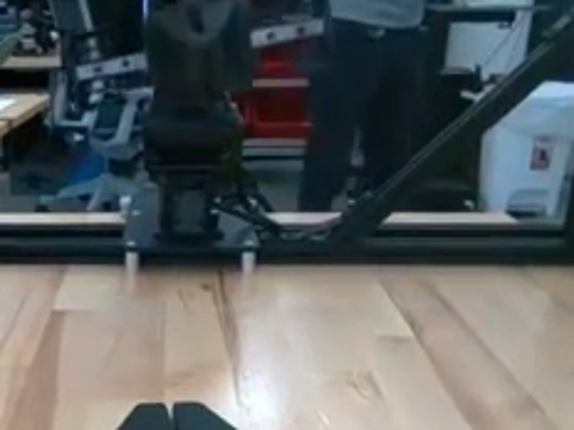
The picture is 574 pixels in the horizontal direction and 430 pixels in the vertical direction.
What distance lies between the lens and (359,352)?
0.590 metres

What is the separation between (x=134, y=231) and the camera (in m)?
0.751

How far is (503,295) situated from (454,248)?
3.49 inches

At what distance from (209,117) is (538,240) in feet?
1.095

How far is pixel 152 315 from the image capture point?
2.070 ft

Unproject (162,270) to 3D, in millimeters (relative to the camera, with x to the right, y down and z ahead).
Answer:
(-115, 51, 734)

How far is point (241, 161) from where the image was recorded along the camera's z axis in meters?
0.761

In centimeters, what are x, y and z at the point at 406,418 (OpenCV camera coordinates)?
(7.0, 12.3, 49.7)

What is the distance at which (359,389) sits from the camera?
1.747 feet

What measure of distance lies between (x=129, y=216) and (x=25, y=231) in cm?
11.1

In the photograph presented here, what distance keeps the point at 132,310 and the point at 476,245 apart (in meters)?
0.340

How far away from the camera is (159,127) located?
715mm

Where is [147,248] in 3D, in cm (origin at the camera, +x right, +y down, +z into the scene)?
(-12.9, 3.0, 73.7)

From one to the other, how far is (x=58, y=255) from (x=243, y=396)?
0.319 meters

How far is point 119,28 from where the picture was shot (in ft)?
14.406

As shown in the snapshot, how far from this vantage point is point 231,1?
1.849 feet

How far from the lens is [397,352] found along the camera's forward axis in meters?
0.595
